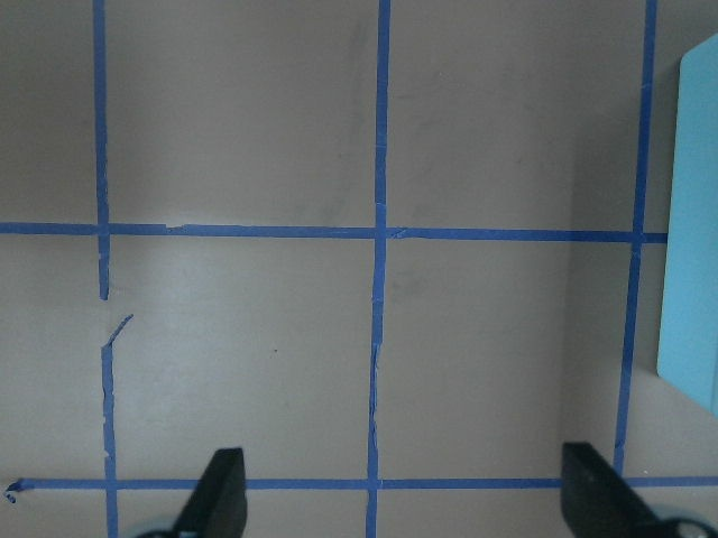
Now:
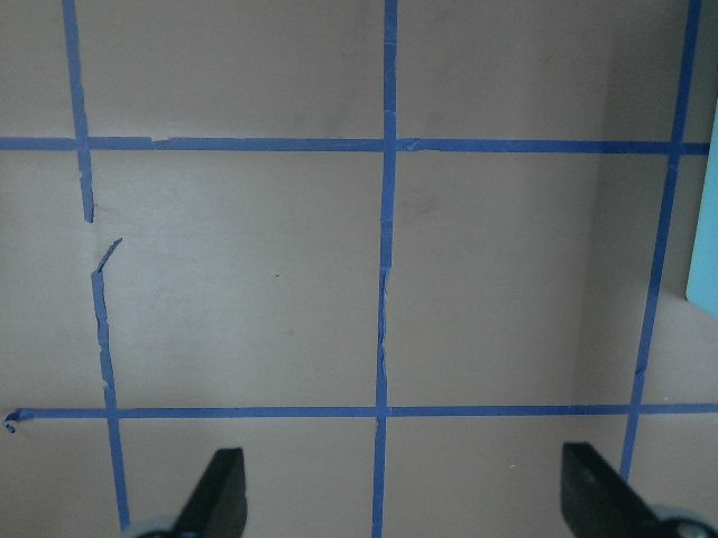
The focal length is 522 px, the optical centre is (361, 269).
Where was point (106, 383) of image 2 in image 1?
[107, 454]
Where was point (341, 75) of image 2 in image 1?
[338, 172]
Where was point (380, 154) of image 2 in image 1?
[372, 240]
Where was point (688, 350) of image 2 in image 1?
[663, 424]
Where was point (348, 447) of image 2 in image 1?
[340, 521]
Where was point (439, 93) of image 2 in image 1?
[424, 188]
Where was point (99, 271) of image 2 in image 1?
[109, 346]
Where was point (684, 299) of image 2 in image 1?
[657, 376]
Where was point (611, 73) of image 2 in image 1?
[576, 172]
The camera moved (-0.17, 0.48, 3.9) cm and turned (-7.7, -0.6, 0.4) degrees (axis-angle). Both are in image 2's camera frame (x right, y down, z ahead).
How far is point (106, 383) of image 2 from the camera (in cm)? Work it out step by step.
Match in image 1: (107, 454)
Lens distortion: small
Corrected for the turn = (107, 454) rotated by (7.7, 0.6, -0.4) degrees = (124, 379)
Shift in x = 124 - 106 = 18 px
Pixels from centre = 124 - 361 = -237 px
Depth = (focal length * move right - pixels from centre * move ahead) / shift = (522 * (-0.17) - (-237) * 3.9) / 18 = (-88.74 - (-924.3)) / 18 = 835.56 / 18 = 46.4 cm
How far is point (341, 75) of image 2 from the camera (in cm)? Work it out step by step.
Match in image 1: (338, 172)
Lens distortion: small
Corrected for the turn = (338, 172) rotated by (7.7, 0.6, -0.4) degrees = (342, 97)
Shift in y = 97 - 75 = 22 px
Pixels from centre = 97 - 269 = -172 px
Depth = (focal length * move down - pixels from centre * move ahead) / shift = (522 * 0.48 - (-172) * 3.9) / 22 = (250.56 - (-670.8)) / 22 = 921.36 / 22 = 41.9 cm
